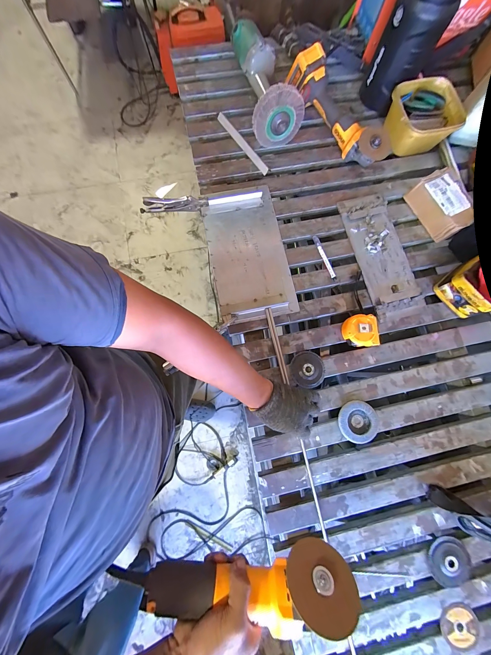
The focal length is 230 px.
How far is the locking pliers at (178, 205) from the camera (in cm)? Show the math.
Opposite edges: (143, 205), (208, 204)
Physical size parallel to the image plane ≈ 17.5 cm
Size in the image = √((208 - 143)² + (205 - 204)²) = 65 px
Distance = focal length × physical size / size in the image = 230 × 17.5 / 65 = 61.9 cm
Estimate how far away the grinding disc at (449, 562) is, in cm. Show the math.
Opposite edges: (448, 536), (448, 588)
Physical size parallel to the image plane ≈ 11.2 cm
Size in the image = 588 - 536 = 52 px
Distance = focal length × physical size / size in the image = 230 × 11.2 / 52 = 49.5 cm
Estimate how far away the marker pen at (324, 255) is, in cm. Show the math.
Opposite edges: (313, 235), (334, 279)
Physical size parallel to the image plane ≈ 13.1 cm
Size in the image = √((334 - 313)² + (279 - 235)²) = 49 px
Distance = focal length × physical size / size in the image = 230 × 13.1 / 49 = 61.5 cm
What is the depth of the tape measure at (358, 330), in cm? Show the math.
Opposite edges: (340, 330), (378, 330)
Physical size parallel to the image plane ≈ 9.4 cm
Size in the image = 378 - 340 = 38 px
Distance = focal length × physical size / size in the image = 230 × 9.4 / 38 = 56.9 cm
